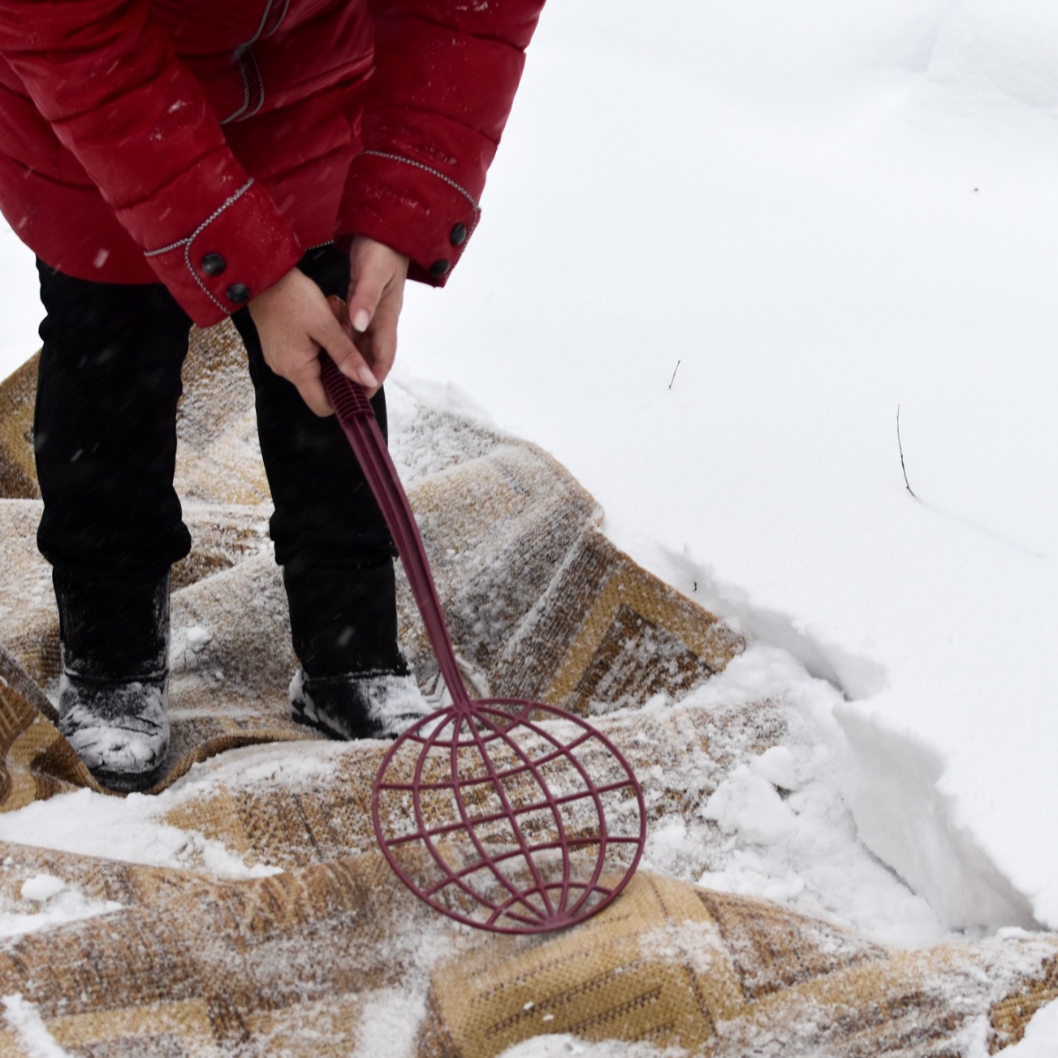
The distance between the lens and the maroon carpet beater is 2.0 metres.
The camera is separated from the black pants by 2.2 metres.
Relative to the camera, the jacket cuff seen at (x=227, y=257) sits at a depth of 1.8 metres.
Seen from the camera, of the snow-covered boot seen at (x=115, y=680) and the spot at (x=209, y=933) the further one is the snow-covered boot seen at (x=115, y=680).
The photo places the spot at (x=493, y=1008) at a depth of 1.8 metres.
From where the picture was taken, the spot at (x=841, y=851) is about 2.1 metres away.
Seen from the camera, the spot at (x=485, y=1027) lies at a depth of 1.8 metres.
